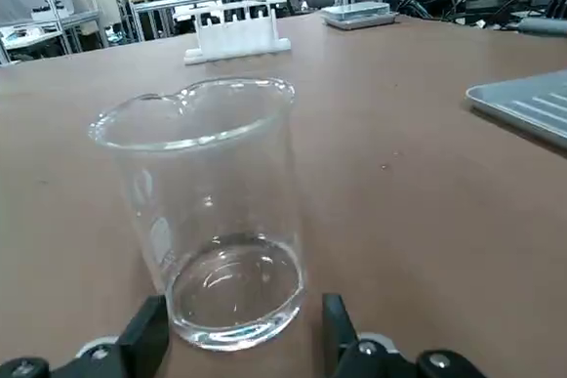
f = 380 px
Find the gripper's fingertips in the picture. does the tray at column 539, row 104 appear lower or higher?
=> Higher.
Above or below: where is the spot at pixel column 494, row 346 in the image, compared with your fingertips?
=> Below.
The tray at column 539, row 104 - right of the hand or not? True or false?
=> True.
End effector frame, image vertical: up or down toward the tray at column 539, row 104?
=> Up.
